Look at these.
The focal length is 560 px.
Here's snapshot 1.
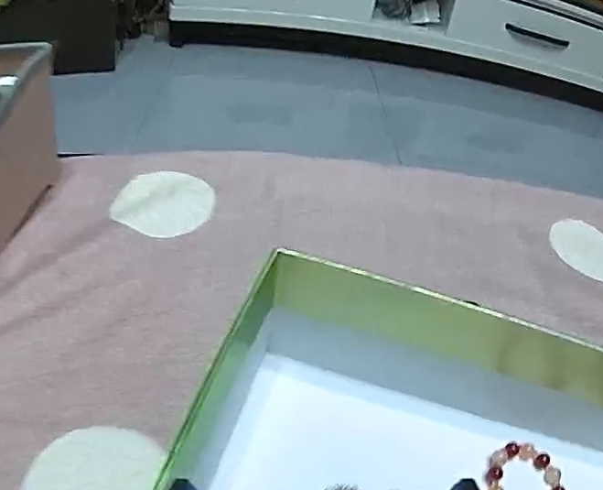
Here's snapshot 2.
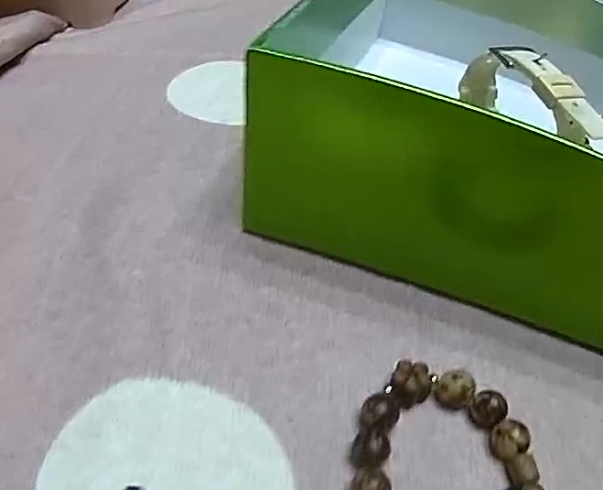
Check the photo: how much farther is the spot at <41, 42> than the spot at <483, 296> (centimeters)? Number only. 13.2
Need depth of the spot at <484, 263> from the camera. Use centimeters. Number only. 17.8
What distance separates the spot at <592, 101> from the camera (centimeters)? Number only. 31.3
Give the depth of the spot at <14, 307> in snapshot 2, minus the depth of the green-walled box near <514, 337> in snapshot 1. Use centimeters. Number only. -6.2
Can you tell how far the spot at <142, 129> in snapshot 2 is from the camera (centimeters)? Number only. 25.1
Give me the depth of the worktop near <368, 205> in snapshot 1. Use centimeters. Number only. 39.8
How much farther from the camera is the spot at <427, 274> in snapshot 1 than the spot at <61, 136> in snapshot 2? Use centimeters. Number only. 11.1
